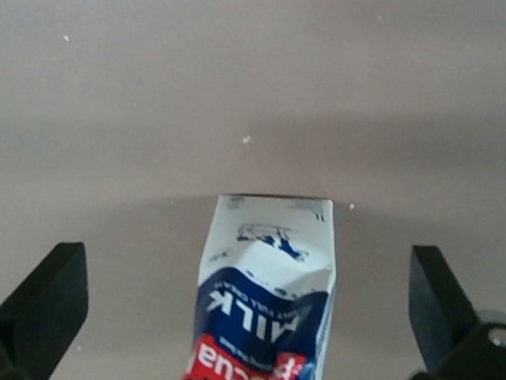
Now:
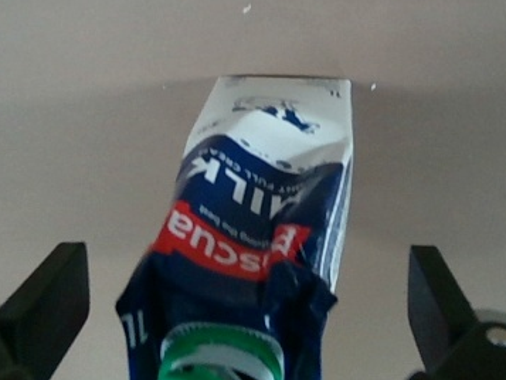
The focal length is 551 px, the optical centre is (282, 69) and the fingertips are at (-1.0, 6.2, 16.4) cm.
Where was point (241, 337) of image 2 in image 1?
out of view
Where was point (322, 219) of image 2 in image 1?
[313, 347]
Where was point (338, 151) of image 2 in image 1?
[323, 278]
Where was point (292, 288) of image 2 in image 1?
out of view
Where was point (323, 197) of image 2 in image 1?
[313, 326]
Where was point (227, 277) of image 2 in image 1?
out of view
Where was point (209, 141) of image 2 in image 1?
[221, 273]
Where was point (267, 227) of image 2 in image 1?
[270, 351]
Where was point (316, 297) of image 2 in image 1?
out of view
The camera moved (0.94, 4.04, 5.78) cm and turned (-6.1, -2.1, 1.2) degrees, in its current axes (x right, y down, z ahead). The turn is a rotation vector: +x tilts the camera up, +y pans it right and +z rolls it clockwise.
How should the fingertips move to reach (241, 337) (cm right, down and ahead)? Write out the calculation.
In image 1: out of view, so can't triangulate
Depth ≈ 13.4 cm
Right of the camera = (x - centre x) * depth / focal length = (241 - 282) * 13.4 / 551 = -1.0 cm
Down from the camera = (y - centre y) * depth / focal length = (337 - 69) * 13.4 / 551 = 6.5 cm
Offset = (right, down, depth) - fingertips = (-1.0, 6.5, 13.4) - (-1.0, 6.2, 16.4) = (0.0, 0.3, -3.0) cm
Between the fingers? maybe
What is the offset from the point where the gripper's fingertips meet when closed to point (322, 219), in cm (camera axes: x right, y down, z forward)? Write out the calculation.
In image 1: (313, 347)
Lens distortion: small
Corrected for the turn = (313, 347) rotated by (6.1, 2.1, -1.2) degrees = (336, 277)
Shift in y = 277 - 219 = 58 px
Pixels from centre = 277 - 69 = 208 px
Depth = (focal length * move down - pixels from centre * move ahead) / shift = (551 * 4.04 - 208 * 5.78) / 58 = (2226.04 - 1202.24) / 58 = 1023.8 / 58 = 17.7 cm
Right of the camera = (x - centre x) * depth / focal length = (322 - 282) * 17.7 / 551 = 1.3 cm
Down from the camera = (y - centre y) * depth / focal length = (219 - 69) * 17.7 / 551 = 4.8 cm
Offset = (right, down, depth) - fingertips = (1.3, 4.8, 17.7) - (-1.0, 6.2, 16.4) = (2.3, -1.4, 1.3) cm
Between the fingers? maybe
